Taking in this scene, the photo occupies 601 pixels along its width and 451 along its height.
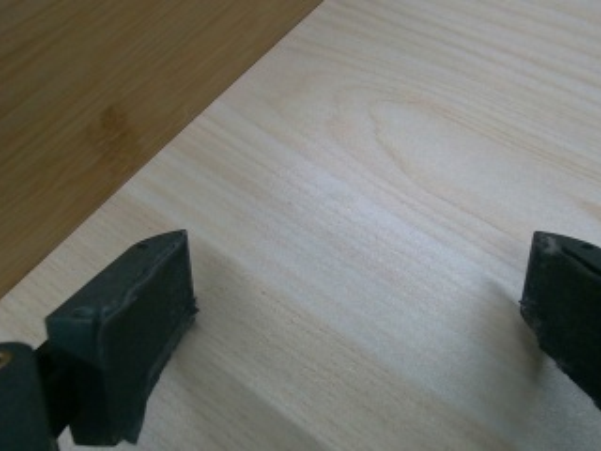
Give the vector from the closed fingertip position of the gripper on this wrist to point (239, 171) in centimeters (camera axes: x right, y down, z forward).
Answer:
(-3.3, -2.2, 1.2)

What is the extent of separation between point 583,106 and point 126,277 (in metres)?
0.14

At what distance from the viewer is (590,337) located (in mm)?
68

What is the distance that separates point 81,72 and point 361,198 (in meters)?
0.08

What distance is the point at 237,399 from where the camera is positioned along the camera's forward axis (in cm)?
9.3

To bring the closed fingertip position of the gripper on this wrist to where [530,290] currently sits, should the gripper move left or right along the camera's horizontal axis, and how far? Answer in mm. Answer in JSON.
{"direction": "right", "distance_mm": 34}

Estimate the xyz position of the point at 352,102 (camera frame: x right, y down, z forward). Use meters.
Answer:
(0.017, -0.041, 0.135)

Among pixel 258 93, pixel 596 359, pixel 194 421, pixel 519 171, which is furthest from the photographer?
pixel 258 93

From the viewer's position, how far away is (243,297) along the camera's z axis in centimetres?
10.5

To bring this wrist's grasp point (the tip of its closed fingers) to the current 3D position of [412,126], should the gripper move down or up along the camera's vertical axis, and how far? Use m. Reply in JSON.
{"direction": "up", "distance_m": 0.038}

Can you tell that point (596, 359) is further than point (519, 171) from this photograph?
No

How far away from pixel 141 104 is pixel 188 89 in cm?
1.7

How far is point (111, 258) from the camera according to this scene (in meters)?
0.11

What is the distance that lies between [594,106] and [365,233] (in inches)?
3.62

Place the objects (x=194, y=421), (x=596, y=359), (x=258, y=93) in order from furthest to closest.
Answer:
(x=258, y=93), (x=194, y=421), (x=596, y=359)

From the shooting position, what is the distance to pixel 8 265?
10.4cm

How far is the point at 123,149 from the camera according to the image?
0.381 ft

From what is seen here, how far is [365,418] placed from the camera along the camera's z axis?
0.09m

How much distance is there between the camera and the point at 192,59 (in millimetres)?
121

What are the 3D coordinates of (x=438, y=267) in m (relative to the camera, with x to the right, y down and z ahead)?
(0.036, 0.011, 0.106)

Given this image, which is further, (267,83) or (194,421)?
(267,83)

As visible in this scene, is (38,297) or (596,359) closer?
(596,359)

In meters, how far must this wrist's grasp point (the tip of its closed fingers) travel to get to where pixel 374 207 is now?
0.01

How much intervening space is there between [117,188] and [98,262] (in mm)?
23

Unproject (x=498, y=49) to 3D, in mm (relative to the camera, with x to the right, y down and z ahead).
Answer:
(72, -64, 145)

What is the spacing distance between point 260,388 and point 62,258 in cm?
6.4

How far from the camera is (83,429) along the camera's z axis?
6.3 centimetres
